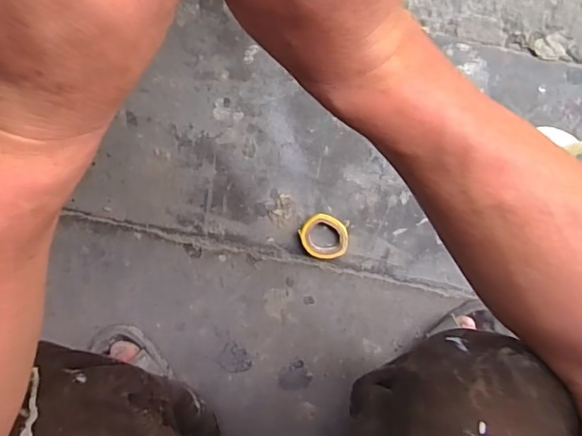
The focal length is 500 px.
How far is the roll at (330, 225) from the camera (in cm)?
60.4
